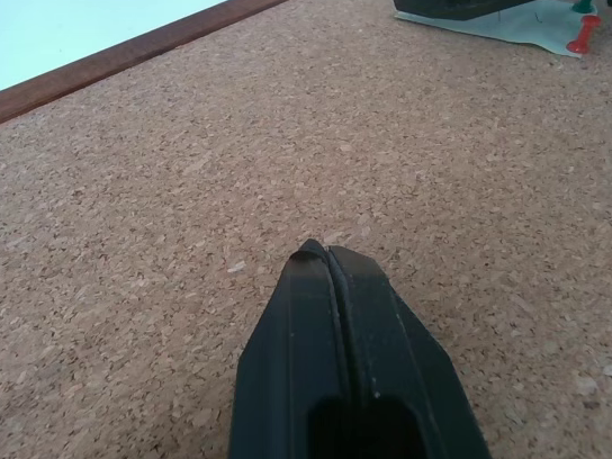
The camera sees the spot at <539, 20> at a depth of 18.9 cm.
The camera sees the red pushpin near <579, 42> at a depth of 17.1 cm.
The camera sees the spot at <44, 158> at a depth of 14.0 cm.
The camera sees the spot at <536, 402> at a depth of 8.9 cm.
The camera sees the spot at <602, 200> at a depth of 12.2 cm.
